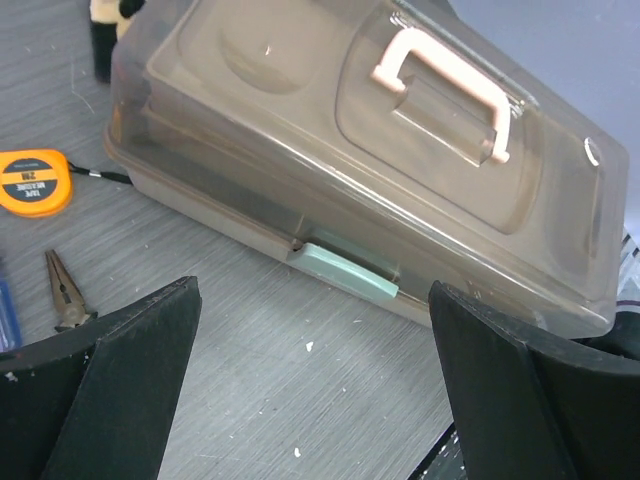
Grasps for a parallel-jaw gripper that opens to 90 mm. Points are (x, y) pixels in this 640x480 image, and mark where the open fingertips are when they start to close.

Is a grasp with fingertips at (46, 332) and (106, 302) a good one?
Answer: Yes

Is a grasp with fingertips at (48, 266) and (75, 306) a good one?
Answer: No

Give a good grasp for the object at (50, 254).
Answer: [[36, 297], [87, 275]]

